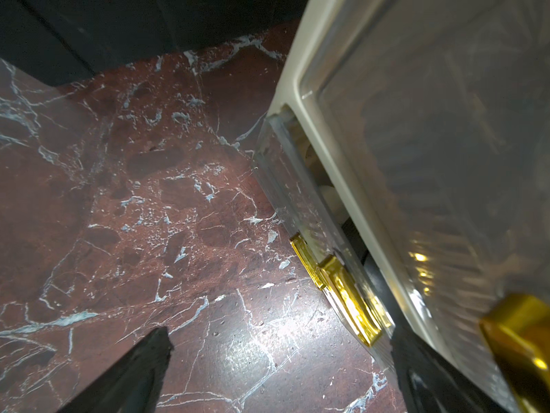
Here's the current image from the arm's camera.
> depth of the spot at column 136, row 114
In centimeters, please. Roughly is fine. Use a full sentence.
The distance from the camera to the spot at column 136, row 114 is 22cm.
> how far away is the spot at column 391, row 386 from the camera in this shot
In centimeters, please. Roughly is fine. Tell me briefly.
The depth of the spot at column 391, row 386 is 28cm.
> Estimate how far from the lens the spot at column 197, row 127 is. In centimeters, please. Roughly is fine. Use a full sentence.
The estimated depth of the spot at column 197, row 127 from the camera is 23cm.
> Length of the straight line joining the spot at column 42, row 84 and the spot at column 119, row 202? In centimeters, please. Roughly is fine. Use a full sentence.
The direct distance between the spot at column 42, row 84 and the spot at column 119, row 202 works out to 12cm.
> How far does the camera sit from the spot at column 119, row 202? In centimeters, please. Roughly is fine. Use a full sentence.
The distance between the lens and the spot at column 119, row 202 is 22cm.
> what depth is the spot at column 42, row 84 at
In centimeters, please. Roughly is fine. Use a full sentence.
The distance from the camera to the spot at column 42, row 84 comes out to 21cm.
